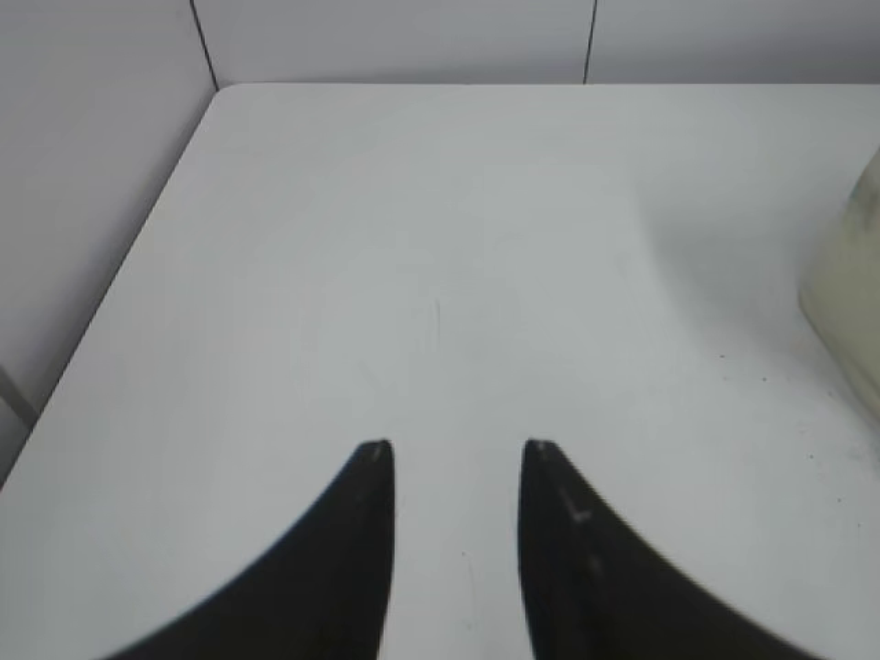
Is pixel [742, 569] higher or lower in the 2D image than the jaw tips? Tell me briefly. Pixel [742, 569] is lower in the 2D image.
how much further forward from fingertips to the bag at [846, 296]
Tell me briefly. 28.9 cm in the pointing direction.
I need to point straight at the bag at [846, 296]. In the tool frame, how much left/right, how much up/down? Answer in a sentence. You'd move 24.2 cm to the right and 6.9 cm down.
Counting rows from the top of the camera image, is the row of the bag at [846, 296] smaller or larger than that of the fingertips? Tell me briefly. The row number is smaller for the bag at [846, 296].
